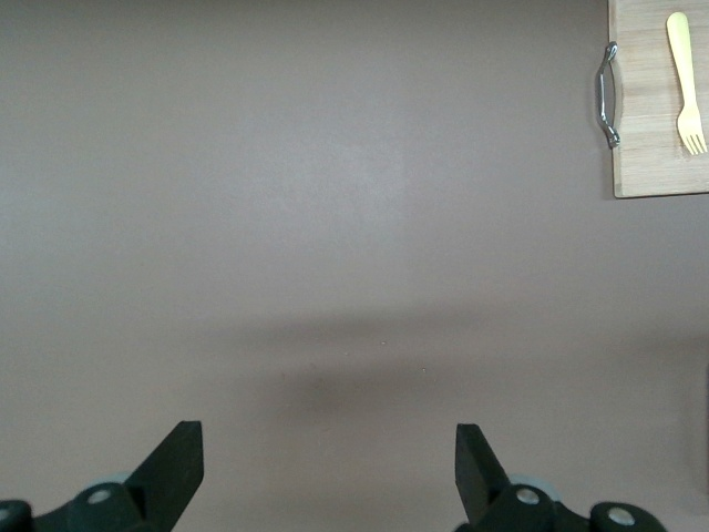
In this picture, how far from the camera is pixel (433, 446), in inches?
About 21 inches.
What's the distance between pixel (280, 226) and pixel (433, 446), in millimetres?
About 328 millimetres, straight-line.
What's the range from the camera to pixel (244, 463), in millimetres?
529 millimetres.
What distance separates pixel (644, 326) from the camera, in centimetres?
Somewhere near 52 centimetres.
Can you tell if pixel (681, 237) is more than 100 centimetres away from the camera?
no
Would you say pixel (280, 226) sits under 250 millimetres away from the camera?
no
